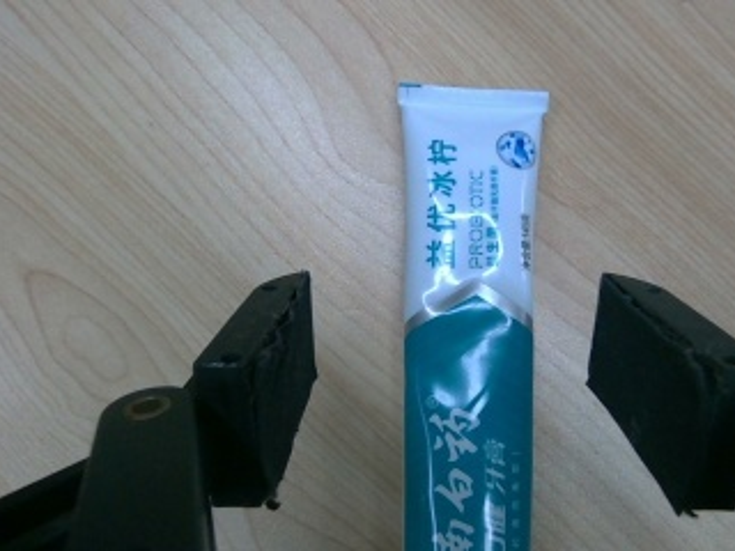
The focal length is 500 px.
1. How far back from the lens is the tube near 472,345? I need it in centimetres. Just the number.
13.0
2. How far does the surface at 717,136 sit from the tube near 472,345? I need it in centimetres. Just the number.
11.0
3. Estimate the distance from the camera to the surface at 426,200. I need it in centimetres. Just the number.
14.0
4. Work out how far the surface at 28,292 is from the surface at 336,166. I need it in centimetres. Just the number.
10.2
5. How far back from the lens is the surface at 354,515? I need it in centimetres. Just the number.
14.5
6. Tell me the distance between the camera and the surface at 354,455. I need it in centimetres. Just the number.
14.8
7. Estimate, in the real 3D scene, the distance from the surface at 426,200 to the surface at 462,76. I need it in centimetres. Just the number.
5.1
